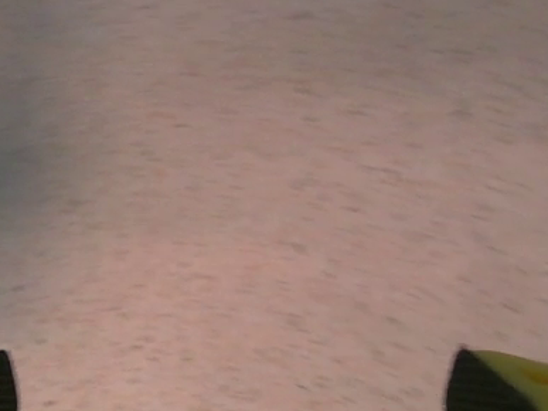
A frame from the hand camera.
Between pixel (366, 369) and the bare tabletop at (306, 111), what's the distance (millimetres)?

Roughly 133 mm

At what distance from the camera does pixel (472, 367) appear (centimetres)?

Roughly 9.1 cm

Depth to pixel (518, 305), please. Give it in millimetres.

Roughly 253 mm

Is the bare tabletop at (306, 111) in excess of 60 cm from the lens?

No

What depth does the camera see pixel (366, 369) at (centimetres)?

Roughly 27.1 cm

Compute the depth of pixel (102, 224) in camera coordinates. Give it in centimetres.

Roughly 33.3 cm

